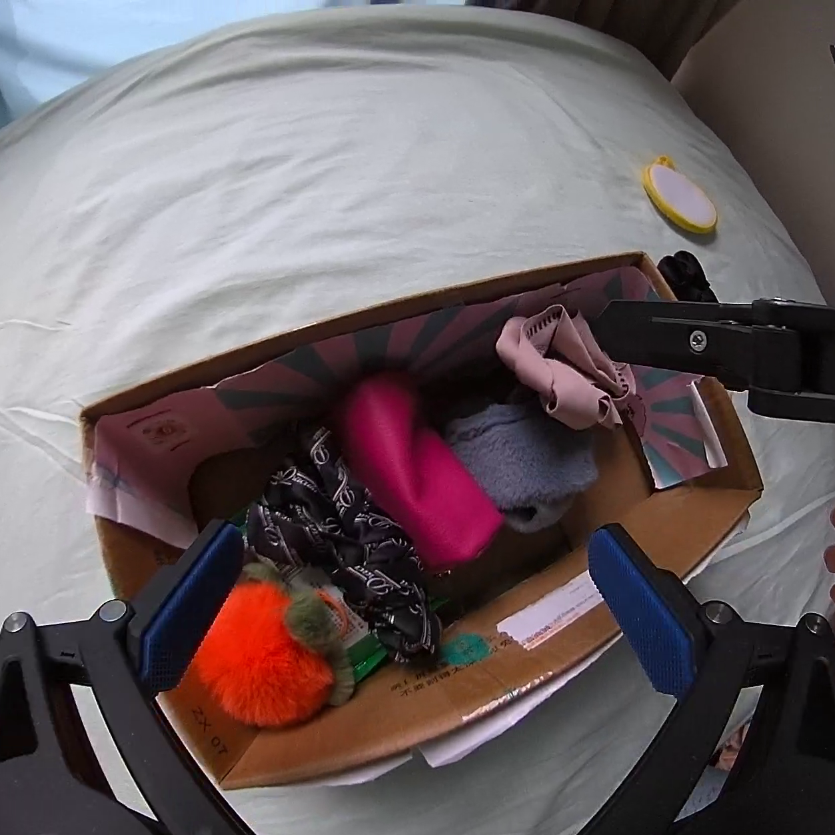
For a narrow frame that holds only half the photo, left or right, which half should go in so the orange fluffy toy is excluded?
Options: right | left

right

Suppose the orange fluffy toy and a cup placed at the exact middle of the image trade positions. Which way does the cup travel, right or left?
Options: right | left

left

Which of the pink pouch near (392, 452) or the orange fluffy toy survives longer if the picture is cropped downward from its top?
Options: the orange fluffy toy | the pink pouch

the orange fluffy toy

